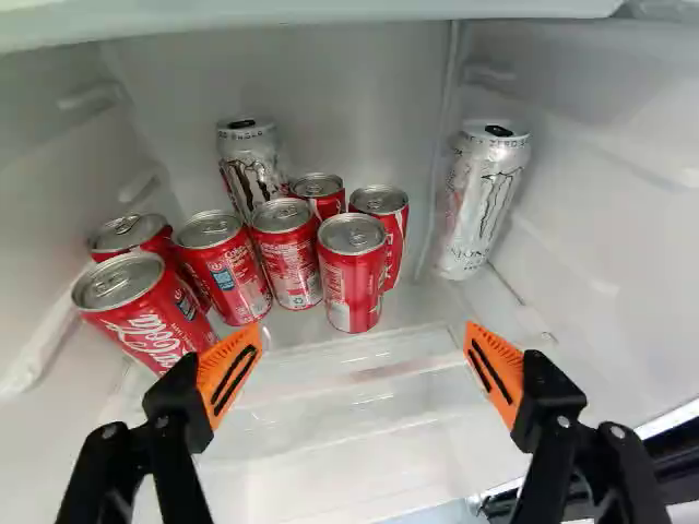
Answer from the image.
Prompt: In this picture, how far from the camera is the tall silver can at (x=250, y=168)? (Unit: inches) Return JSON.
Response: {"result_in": 9.5}

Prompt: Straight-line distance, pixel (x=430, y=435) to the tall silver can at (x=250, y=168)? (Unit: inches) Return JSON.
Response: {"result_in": 21.7}

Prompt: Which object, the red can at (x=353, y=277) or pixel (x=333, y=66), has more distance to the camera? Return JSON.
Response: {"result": "pixel (x=333, y=66)"}

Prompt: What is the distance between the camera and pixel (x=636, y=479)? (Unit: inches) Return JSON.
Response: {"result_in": 3.2}

